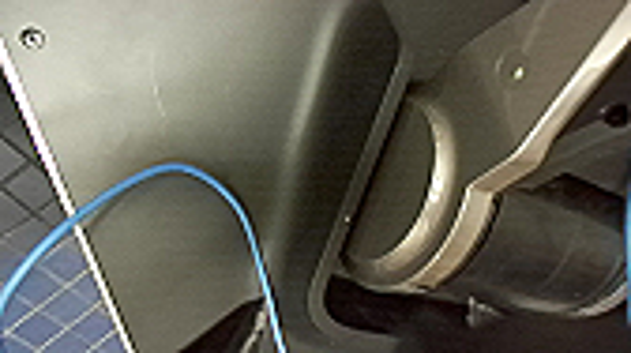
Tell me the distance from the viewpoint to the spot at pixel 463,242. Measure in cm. The spot at pixel 463,242 sits about 15.7 centimeters away.
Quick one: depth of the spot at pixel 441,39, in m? Somewhere near 0.280 meters.
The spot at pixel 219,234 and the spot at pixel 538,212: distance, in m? 0.177 meters or so.
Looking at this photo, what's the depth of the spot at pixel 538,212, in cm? 17.2 centimeters from the camera.
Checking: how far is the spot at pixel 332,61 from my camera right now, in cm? Looks like 21.2 centimeters.
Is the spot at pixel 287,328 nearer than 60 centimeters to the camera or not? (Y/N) Y.
